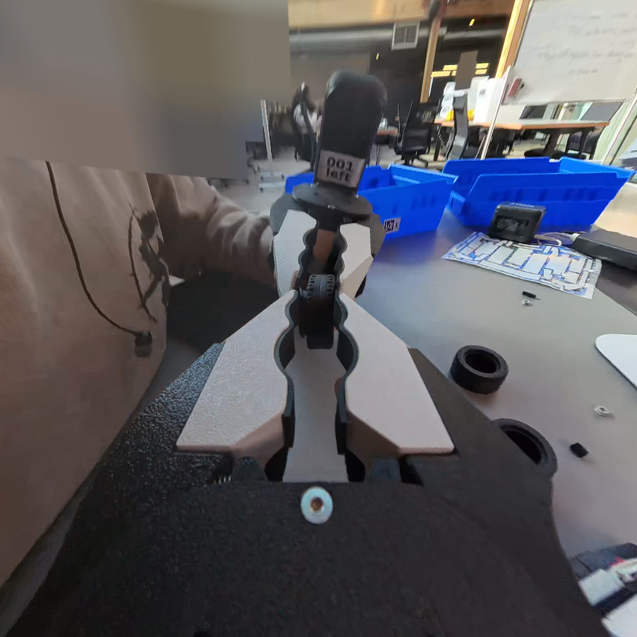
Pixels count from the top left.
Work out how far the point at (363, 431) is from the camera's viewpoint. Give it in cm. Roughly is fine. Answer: The camera is 7 cm from the point at (363, 431).
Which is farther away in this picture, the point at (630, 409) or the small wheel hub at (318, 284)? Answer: The point at (630, 409) is further.
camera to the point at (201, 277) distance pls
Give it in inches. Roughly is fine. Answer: Somewhere near 15 in.
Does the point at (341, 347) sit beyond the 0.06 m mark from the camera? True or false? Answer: True.
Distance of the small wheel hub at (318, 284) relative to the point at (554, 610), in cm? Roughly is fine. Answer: 12 cm or so.
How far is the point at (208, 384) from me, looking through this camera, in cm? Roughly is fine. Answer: It's 8 cm away.
